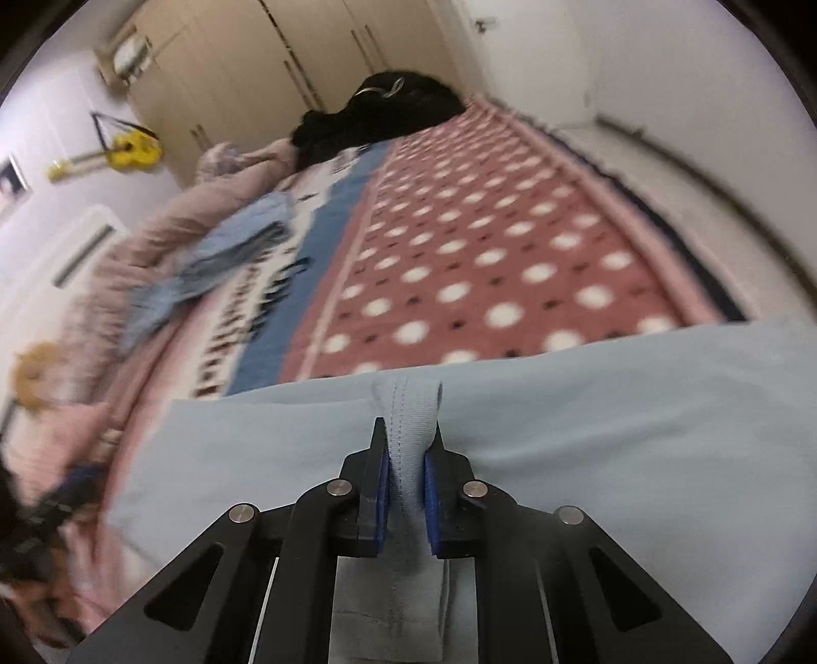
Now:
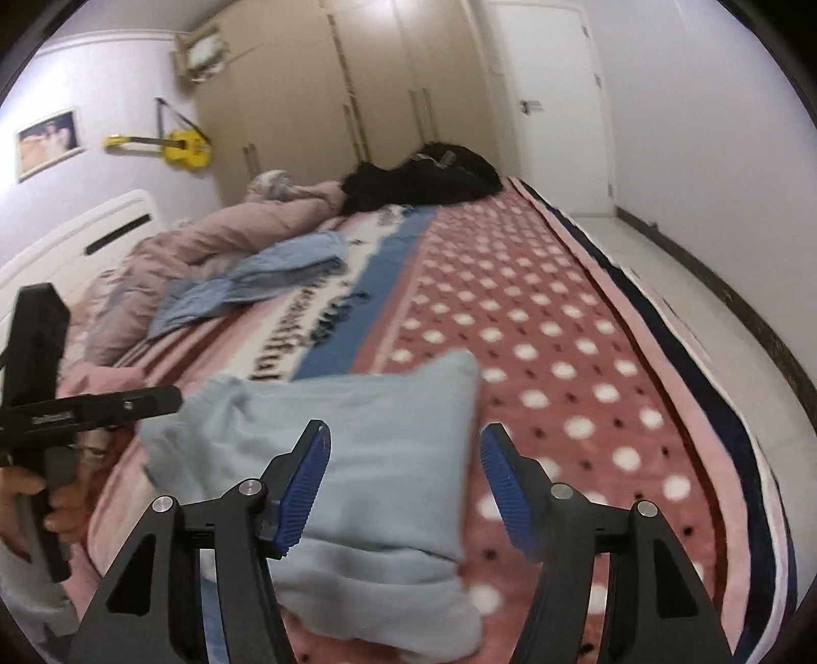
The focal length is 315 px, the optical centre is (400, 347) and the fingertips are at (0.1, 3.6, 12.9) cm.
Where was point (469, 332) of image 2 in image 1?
[424, 291]
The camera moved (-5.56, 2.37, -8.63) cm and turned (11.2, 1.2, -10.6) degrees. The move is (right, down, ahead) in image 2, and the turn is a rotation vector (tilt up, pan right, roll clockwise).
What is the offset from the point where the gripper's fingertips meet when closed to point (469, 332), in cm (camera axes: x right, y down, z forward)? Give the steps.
In image 1: (424, 291)
Lens distortion: small
Without the rotation = (424, 291) rotated by (-11.2, -1.2, 10.6) degrees = (421, 358)
Parallax in x = 421 - 469 = -48 px
Pixels from centre = 421 - 400 = 21 px
Depth = (focal length * move right - pixels from centre * move ahead) / parallax = (315 * (-5.56) - 21 * (-8.63)) / (-48) = (-1751.4 - (-181.23)) / (-48) = -1570.17 / (-48) = 32.7 cm
Right of the camera = (x - centre x) * depth / focal length = (469 - 400) * 32.7 / 315 = 7.2 cm
Down from the camera = (y - centre y) * depth / focal length = (332 - 347) * 32.7 / 315 = -1.6 cm
Offset = (right, down, depth) - fingertips = (7.2, -1.6, 32.7) - (0.1, 3.6, 12.9) = (7.1, -5.2, 19.8) cm
Would the fingertips close on that exact spot? no
